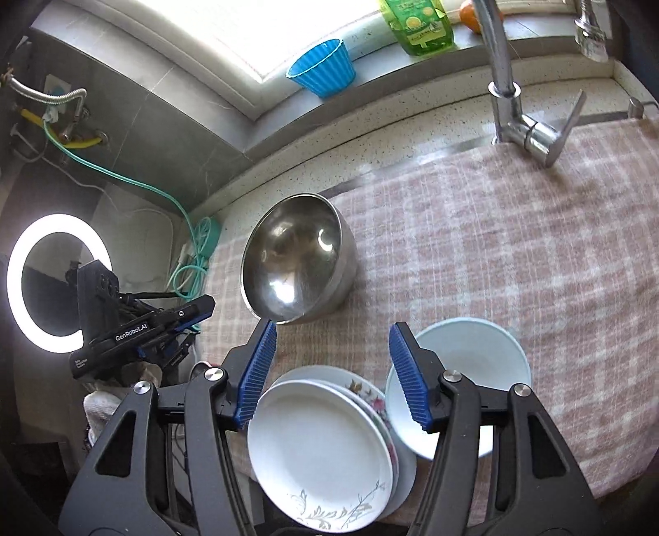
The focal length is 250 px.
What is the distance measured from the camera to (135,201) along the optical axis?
54.3 cm

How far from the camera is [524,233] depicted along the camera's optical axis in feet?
0.629

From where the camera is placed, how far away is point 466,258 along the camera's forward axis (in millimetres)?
221

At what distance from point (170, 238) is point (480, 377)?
2.518 feet

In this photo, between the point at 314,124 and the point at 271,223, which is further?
the point at 314,124

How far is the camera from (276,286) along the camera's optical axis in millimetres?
297

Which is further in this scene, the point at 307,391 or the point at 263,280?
the point at 263,280

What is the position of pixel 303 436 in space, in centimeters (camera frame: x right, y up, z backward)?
(-3.2, -20.6, -24.8)

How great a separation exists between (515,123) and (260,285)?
34.8 cm

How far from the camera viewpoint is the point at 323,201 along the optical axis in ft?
0.840

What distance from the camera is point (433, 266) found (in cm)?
24.0

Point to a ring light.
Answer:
(58, 285)

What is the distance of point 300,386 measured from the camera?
8.76 inches

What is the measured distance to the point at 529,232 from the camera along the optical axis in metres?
0.189

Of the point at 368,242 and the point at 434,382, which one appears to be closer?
the point at 434,382

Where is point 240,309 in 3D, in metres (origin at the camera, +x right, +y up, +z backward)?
(-0.146, -0.078, -0.390)

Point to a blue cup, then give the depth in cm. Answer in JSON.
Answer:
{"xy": [323, 68], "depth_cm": 29.8}

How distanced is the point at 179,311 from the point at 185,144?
1.240 feet

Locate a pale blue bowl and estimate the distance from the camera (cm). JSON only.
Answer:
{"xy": [474, 363], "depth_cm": 16.8}

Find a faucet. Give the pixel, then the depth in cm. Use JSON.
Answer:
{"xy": [519, 124], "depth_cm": 18.2}

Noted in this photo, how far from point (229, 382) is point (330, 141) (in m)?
0.432
